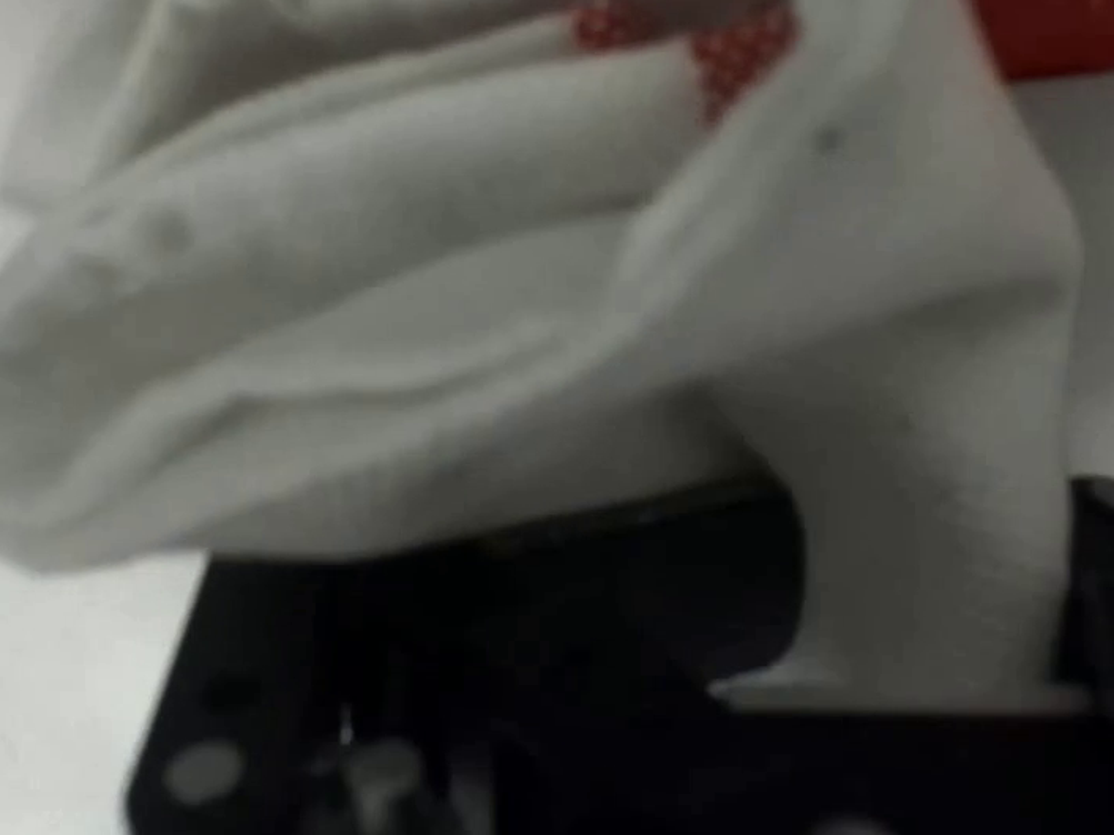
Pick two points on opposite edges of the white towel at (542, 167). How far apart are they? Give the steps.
Real span ≈ 12.8 cm
Opposite edges: (39, 87), (1076, 253)
Span in pixels = √((1076 - 39)² + (253 - 87)²) = 1050 px
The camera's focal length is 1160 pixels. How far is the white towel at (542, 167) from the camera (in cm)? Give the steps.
Distance from the camera = focal length × real span / span in pixels = 1160 × 12.8 / 1050 = 14.1 cm
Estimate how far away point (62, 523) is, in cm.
13.9
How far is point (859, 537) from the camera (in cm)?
13.2
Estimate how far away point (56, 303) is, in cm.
13.6
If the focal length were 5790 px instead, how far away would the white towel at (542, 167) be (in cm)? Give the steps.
Distance from the camera = focal length × real span / span in pixels = 5790 × 12.8 / 1050 = 70.6 cm
